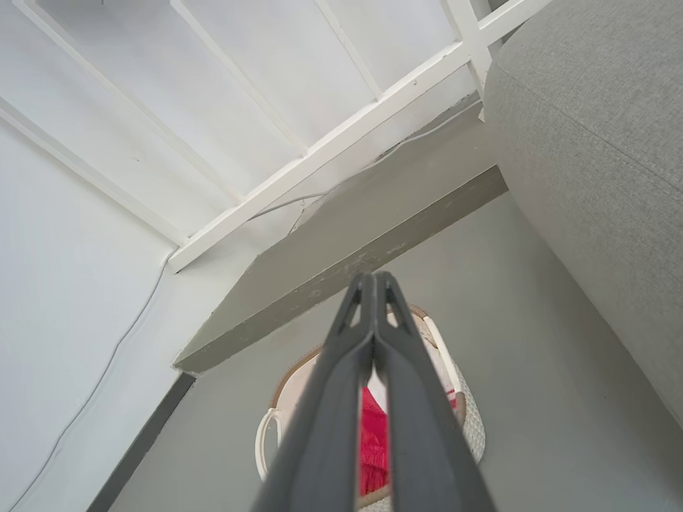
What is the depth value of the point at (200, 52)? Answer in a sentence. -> Measured from the camera, the point at (200, 52) is 824 mm away.
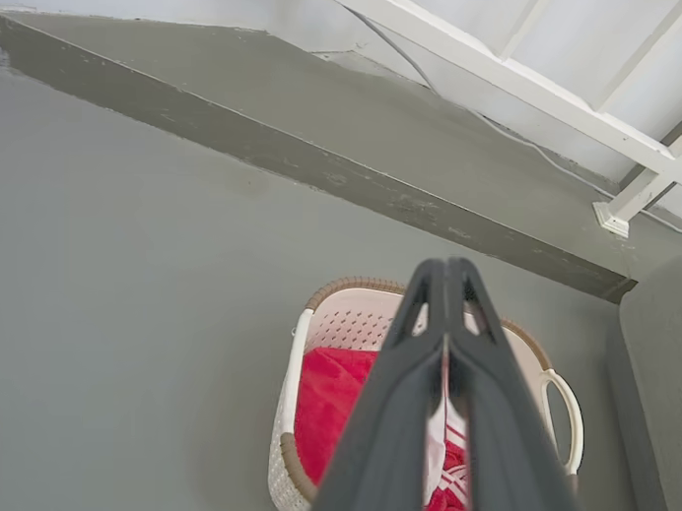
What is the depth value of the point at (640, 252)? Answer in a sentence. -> Measured from the camera, the point at (640, 252) is 881 mm away.
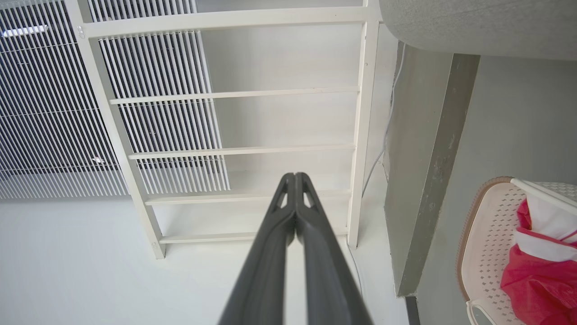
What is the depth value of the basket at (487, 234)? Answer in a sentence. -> Measured from the camera, the basket at (487, 234) is 428 mm away.
